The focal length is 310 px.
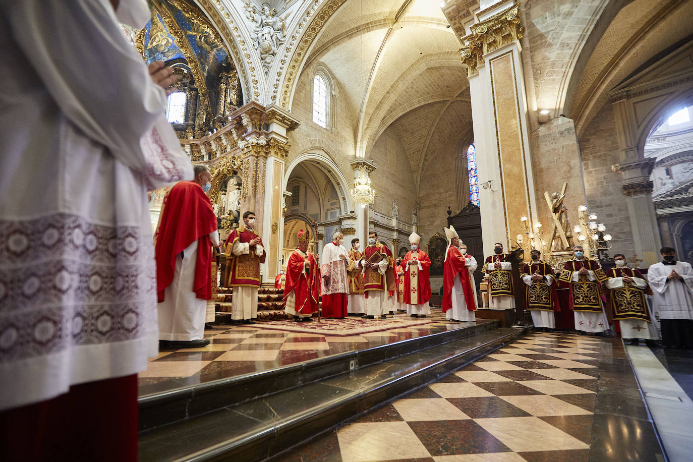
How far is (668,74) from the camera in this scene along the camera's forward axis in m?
12.6

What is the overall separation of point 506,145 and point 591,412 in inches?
280

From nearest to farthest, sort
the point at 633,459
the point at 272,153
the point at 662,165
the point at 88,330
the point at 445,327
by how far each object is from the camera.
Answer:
the point at 88,330 < the point at 633,459 < the point at 445,327 < the point at 272,153 < the point at 662,165

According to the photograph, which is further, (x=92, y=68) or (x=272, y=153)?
(x=272, y=153)

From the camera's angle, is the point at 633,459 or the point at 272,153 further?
the point at 272,153

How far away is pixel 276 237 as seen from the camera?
36.4 ft

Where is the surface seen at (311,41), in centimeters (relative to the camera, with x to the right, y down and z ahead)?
(-129, -711, 1177)

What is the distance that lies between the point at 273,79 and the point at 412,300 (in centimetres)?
933

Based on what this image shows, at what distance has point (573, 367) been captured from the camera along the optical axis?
332 centimetres

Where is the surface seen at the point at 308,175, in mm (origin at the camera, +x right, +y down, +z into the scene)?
(-1935, -2832, 15977)

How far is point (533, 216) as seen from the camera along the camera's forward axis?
23.9 feet

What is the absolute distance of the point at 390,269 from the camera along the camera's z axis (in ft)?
25.2

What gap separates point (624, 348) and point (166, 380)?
592cm

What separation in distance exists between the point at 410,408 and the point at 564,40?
1019 centimetres

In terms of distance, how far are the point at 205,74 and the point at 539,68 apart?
43.1 feet

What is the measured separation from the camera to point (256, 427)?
1499 millimetres

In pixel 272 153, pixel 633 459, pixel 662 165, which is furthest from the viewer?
pixel 662 165

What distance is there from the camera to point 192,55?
13.8 m

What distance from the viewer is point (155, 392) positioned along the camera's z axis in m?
1.53

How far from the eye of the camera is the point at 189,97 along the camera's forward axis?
617 inches

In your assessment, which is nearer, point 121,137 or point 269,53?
point 121,137

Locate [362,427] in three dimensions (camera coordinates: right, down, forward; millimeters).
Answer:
(93, 1148, 1832)

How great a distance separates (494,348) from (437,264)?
14.1m
